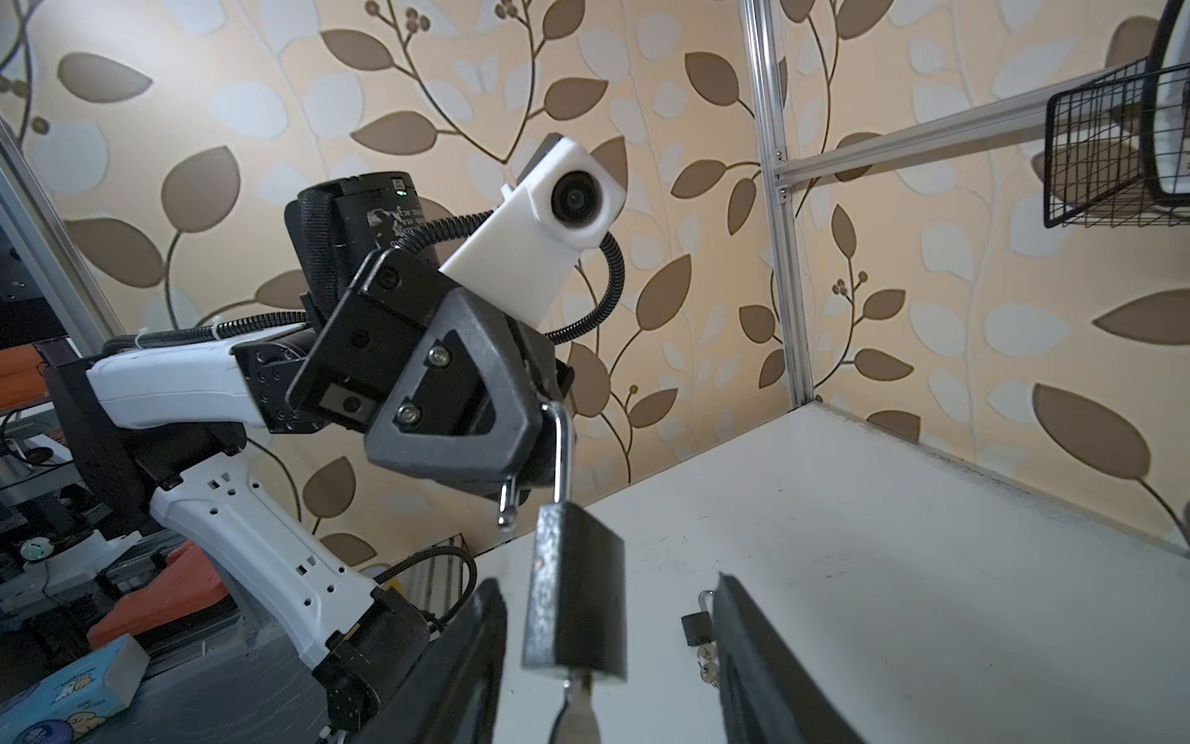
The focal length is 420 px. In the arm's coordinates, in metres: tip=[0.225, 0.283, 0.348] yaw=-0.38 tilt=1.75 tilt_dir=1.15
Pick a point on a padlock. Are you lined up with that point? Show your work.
Padlock: pixel (575, 600)
Spot straight below the gripper: (605, 599)
Offset right in the image ≈ -0.002 m
Offset up in the image ≈ -0.013 m
Image right, in the arm's axes = (cos(yaw), sin(yaw)) = (cos(-0.38), sin(-0.38)) = (0.929, -0.371)
Image up, in the arm's axes = (-sin(yaw), cos(yaw)) = (0.371, 0.929)
Move = offset right * image right + offset up * image up = -0.002 * (0.929, -0.371) + (-0.013) * (0.371, 0.929) = (-0.007, -0.011) m
Target = tip + move = (0.225, 0.283) + (-0.007, -0.011) = (0.218, 0.272) m
Distance to move = sqrt((-0.007)^2 + (-0.011)^2) = 0.013 m
Lined up (within 0.02 m)? 0.013 < 0.02, so yes
